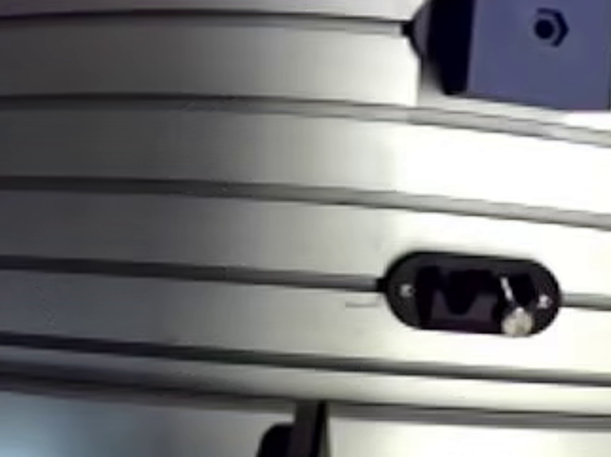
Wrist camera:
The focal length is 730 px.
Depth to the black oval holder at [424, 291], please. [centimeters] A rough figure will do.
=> 41 cm
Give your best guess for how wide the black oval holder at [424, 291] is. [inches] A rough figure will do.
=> 2 in
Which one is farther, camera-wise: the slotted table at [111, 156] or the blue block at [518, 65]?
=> The slotted table
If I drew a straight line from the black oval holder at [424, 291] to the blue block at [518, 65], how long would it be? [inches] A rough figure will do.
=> 6 in
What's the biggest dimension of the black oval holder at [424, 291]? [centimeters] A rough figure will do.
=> 11 cm
